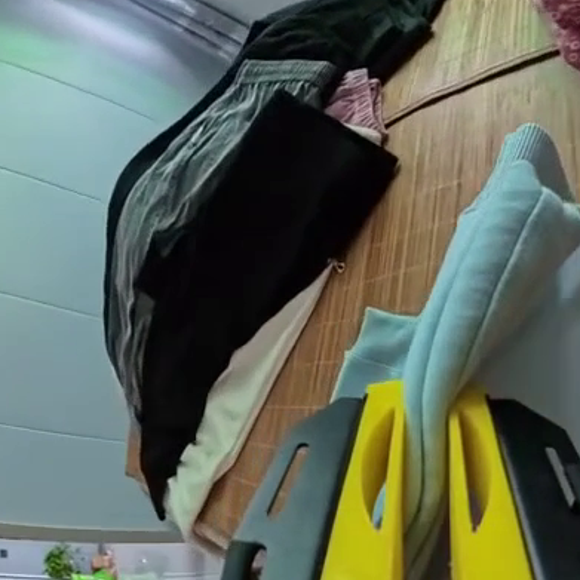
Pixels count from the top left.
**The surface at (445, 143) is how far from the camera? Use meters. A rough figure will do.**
0.64

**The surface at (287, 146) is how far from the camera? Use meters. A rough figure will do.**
0.78

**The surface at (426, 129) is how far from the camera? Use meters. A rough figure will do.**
0.70

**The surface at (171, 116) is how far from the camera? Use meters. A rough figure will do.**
2.69

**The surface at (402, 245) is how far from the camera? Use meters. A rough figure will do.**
0.63

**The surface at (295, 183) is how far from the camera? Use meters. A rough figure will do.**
0.77

